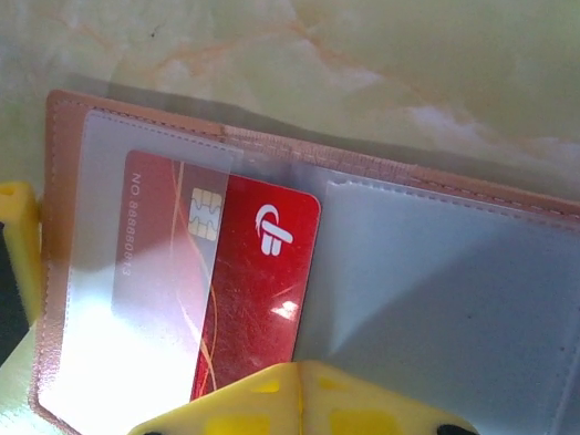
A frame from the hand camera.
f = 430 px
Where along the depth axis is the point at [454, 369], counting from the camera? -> Approximately 3.5 inches.
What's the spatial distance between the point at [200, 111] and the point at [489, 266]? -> Approximately 3.0 inches.
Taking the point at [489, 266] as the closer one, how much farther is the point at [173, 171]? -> Approximately 1.0 inches.
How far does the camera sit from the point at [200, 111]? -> Approximately 4.3 inches.
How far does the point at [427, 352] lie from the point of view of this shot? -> Approximately 3.6 inches.
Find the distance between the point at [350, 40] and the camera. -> Approximately 3.6 inches.
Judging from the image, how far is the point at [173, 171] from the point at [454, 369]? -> Approximately 3.1 inches.
